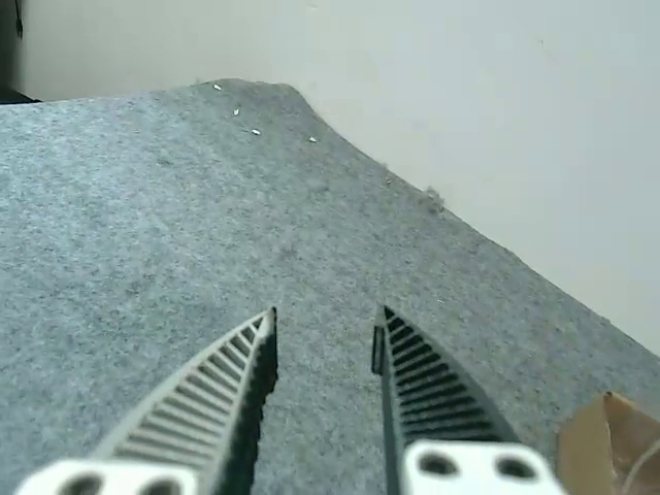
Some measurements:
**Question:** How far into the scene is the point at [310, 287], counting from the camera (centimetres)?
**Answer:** 30.7 cm

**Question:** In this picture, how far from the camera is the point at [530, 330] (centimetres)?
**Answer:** 35.9 cm

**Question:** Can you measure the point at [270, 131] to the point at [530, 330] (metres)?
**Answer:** 0.276 m

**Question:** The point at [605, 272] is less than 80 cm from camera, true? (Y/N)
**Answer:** Y

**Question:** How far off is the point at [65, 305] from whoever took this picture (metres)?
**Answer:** 0.241 m

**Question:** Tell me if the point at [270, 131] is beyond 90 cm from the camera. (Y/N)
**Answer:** N

